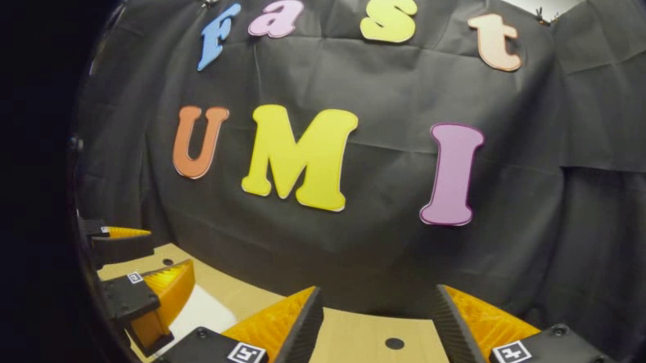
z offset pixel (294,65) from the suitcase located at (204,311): 13.6 centimetres.
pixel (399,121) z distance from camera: 72.3 centimetres.
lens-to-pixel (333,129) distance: 76.4 centimetres.
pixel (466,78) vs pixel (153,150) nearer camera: Pixel (466,78).
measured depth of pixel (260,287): 87.5 centimetres.
